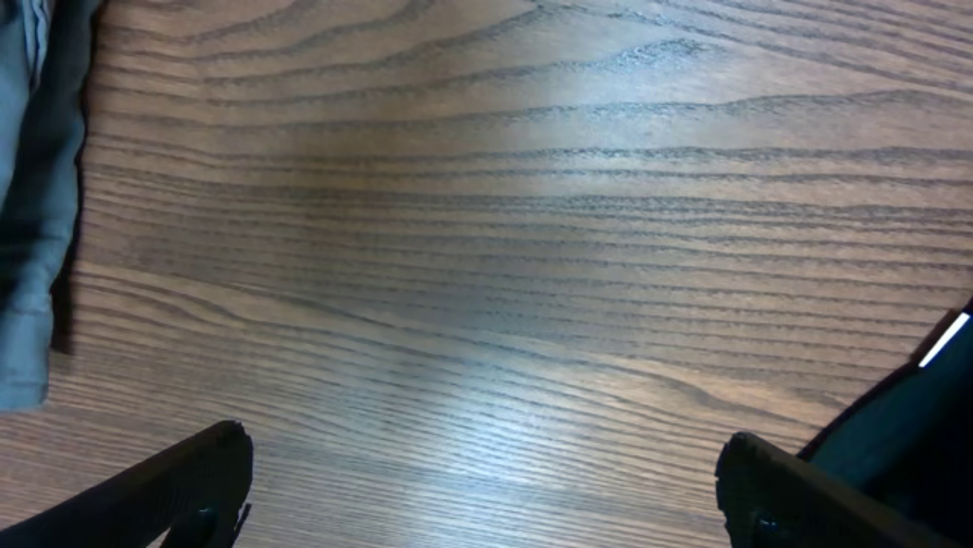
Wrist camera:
Q1. Work out how the tool tip must move in its own frame to touch the grey garment at (38, 189). I need it in cm. Format: JSON Count right and up and forward as positive.
A1. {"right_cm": -15.9, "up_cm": 2.3, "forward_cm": 9.8}

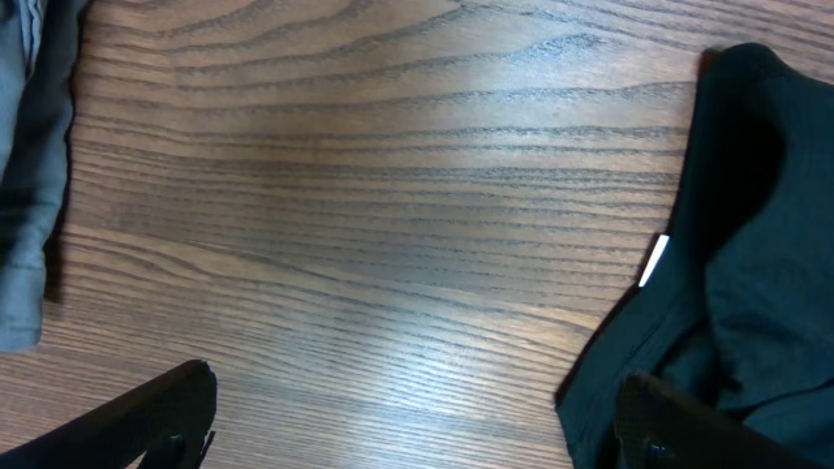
Q2. Work out how the tool tip must move in its own frame to touch the grey garment at (24, 125). I need it in cm. Format: JSON Use signs: + is right and up and forward.
A2. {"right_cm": -15.6, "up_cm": 3.8, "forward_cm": 9.7}

